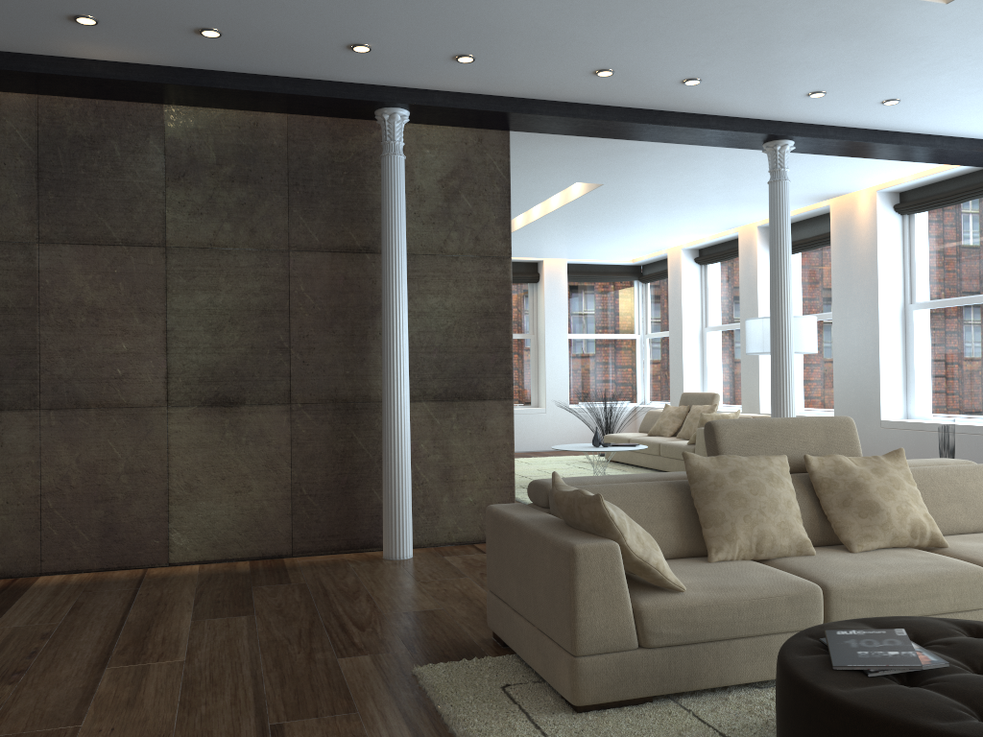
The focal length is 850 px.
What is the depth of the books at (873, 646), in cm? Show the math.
Opposite edges: (828, 649), (914, 649)
True size ~ 24.0 cm
Size in pixels = 914 - 828 = 86 px
Depth = focal length * true size / size in pixels = 850 * 24.0 / 86 = 237.2 cm
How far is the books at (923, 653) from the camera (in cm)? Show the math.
Opposite edges: (820, 640), (948, 666)
True size ~ 36.4 cm
Size in pixels = sqrt((948 - 820)**2 + (666 - 640)**2) = 131 px
Depth = focal length * true size / size in pixels = 850 * 36.4 / 131 = 236.2 cm
